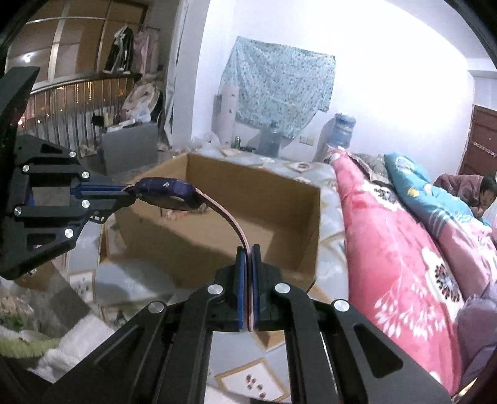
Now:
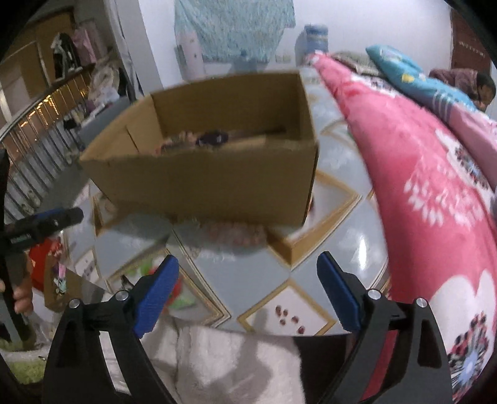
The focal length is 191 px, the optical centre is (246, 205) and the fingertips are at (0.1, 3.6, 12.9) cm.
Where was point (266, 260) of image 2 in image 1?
[248, 339]
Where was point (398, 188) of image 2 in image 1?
[370, 304]
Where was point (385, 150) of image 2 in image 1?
[370, 268]
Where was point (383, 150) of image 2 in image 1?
[368, 268]
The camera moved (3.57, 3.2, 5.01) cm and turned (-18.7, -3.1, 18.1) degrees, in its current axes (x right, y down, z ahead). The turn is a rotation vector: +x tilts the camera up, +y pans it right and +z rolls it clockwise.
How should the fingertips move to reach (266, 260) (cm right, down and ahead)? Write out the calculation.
Match in image 1: (248, 339)
Lens distortion: too large to triangulate
Depth ≈ 18.9 cm
Right of the camera ≈ 2.0 cm
Down from the camera ≈ 5.7 cm
From the fingertips = (right, down, depth) − fingertips = (2.0, 5.7, 18.9) − (0.1, 3.6, 12.9) = (1.9, 2.1, 6.0) cm
Between the fingers? no
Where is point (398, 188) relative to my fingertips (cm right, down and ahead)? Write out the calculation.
Match in image 1: (370, 304)
Lens distortion: too large to triangulate
Depth ≈ 19.0 cm
Right of the camera ≈ 19.9 cm
Down from the camera ≈ -2.2 cm
From the fingertips = (right, down, depth) − fingertips = (19.9, -2.2, 19.0) − (0.1, 3.6, 12.9) = (19.8, -5.8, 6.1) cm
Between the fingers? no
